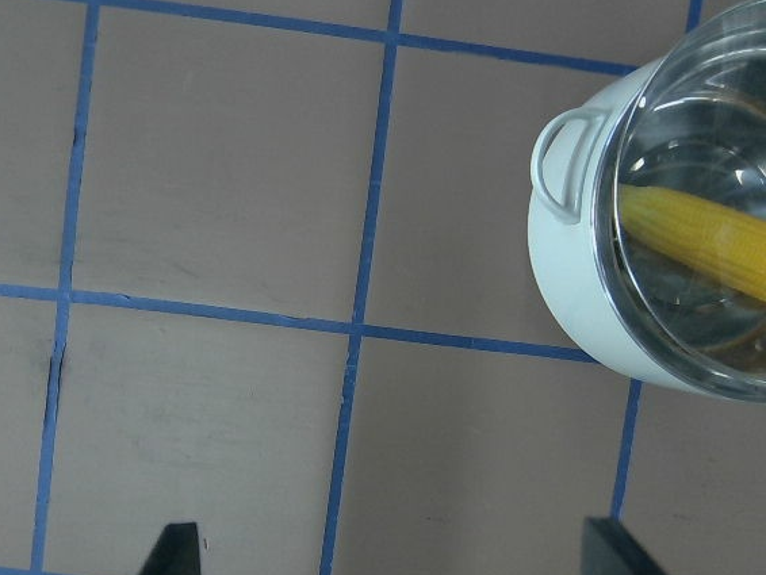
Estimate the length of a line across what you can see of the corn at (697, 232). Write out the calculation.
Actual size ≈ 4.6 cm
Opposite edges: (684, 264), (710, 201)
Size in the image = √((710 - 684)² + (264 - 201)²) = 68 px
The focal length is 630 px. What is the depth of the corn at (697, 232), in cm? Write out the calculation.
Depth = focal length × actual size / size in the image = 630 × 4.6 / 68 = 42.6 cm
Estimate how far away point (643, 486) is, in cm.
53.2
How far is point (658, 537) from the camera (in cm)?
53.5
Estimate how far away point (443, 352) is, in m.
0.52
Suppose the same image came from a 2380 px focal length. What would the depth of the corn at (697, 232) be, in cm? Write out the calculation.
Depth = focal length × actual size / size in the image = 2380 × 4.6 / 68 = 161.0 cm
